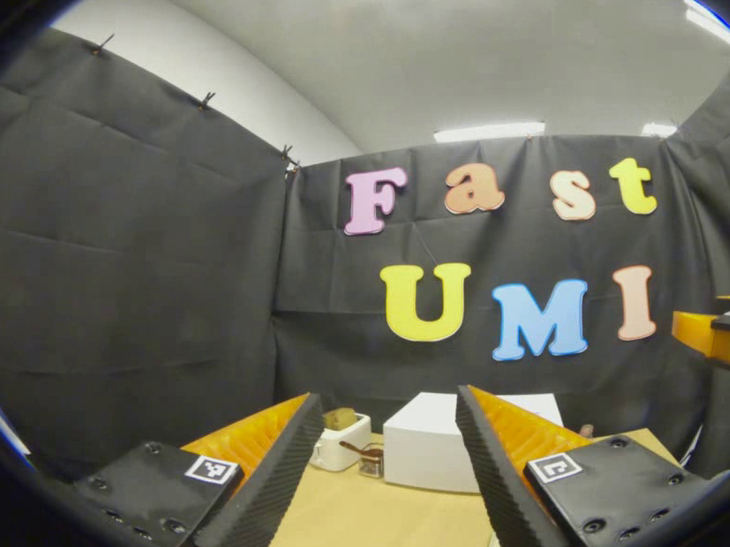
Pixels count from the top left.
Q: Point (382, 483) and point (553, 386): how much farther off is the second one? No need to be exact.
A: 216 millimeters
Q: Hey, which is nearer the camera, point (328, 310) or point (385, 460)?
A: point (385, 460)
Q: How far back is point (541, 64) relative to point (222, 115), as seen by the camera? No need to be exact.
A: 513 millimeters
